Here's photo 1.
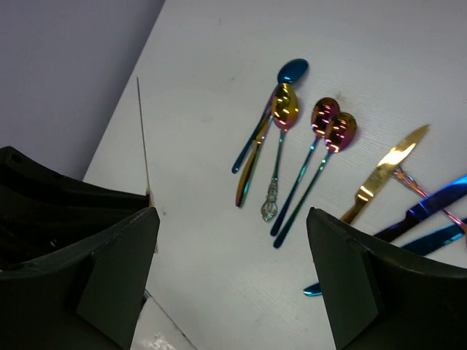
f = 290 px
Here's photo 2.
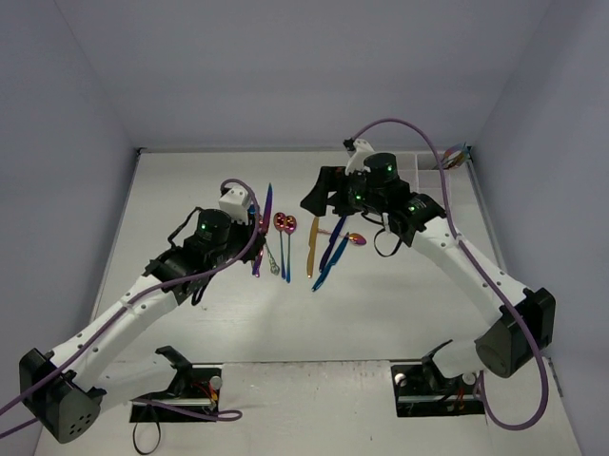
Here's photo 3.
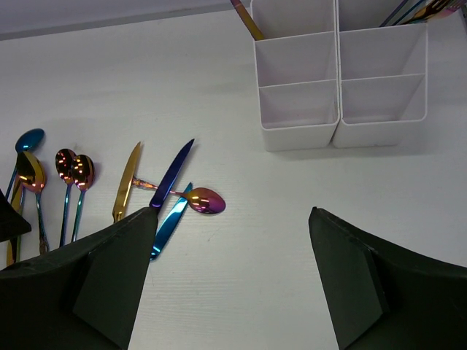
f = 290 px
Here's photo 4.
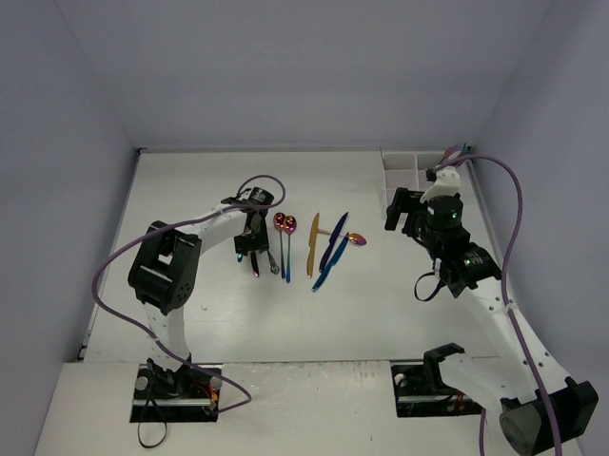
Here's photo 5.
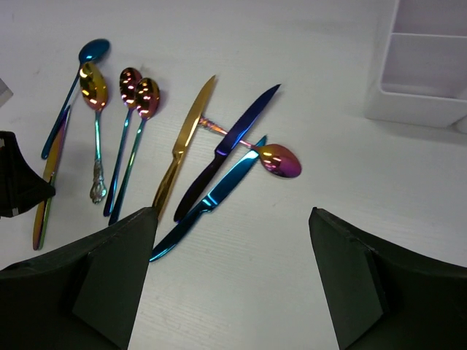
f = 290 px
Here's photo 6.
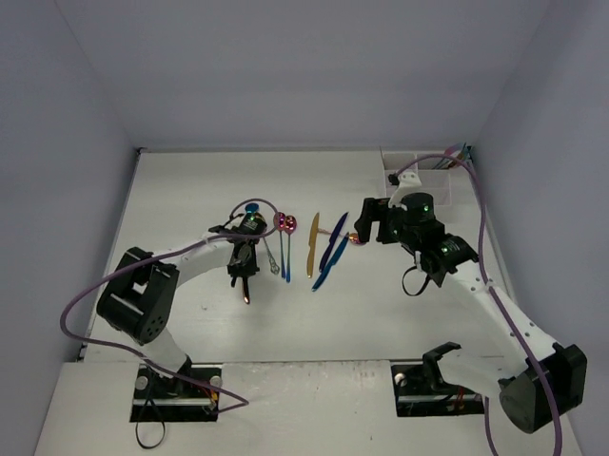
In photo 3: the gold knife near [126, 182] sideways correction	158 millimetres to the left
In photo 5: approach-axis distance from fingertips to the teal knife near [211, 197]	130 millimetres
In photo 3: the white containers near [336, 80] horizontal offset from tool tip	120 millimetres to the right
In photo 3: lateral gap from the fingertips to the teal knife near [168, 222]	87 millimetres to the left
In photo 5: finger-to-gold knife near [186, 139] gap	247 millimetres
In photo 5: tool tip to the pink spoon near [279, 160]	202 millimetres
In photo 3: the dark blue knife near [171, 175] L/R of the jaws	Left
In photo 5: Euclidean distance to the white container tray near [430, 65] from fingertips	276 millimetres
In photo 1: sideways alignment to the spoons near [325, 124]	125 millimetres to the right
